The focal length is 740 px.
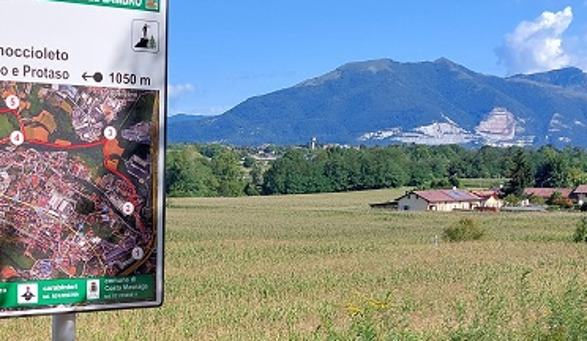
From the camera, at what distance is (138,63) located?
301 cm

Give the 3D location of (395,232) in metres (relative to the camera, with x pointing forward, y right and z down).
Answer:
(49.70, 6.45, 4.13)

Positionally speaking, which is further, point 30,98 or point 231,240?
point 231,240

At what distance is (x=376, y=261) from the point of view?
30023 mm

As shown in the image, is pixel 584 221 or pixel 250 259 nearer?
pixel 250 259

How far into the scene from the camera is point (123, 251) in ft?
9.81

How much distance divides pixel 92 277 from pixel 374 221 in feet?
196

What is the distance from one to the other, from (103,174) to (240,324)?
10.6 metres

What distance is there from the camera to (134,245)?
302 cm

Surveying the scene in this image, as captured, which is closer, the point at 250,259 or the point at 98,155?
the point at 98,155

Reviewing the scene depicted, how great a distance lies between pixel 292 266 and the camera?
27978 millimetres

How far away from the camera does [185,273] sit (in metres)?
24.2

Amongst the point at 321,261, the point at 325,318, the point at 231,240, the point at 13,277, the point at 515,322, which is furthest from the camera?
the point at 231,240

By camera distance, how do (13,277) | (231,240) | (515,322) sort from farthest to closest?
1. (231,240)
2. (515,322)
3. (13,277)

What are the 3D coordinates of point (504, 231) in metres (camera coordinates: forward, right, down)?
(50.57, 13.38, 4.04)

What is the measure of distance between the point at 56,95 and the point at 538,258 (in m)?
30.1

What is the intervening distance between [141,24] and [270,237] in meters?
41.1

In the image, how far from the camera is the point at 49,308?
280cm

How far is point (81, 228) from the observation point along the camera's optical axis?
113 inches

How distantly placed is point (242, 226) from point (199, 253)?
69.0 feet

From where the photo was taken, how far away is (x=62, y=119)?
2.82 meters

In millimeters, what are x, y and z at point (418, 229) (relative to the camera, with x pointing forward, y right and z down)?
(52658, 8404, 4145)

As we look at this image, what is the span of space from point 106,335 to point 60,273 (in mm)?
8304
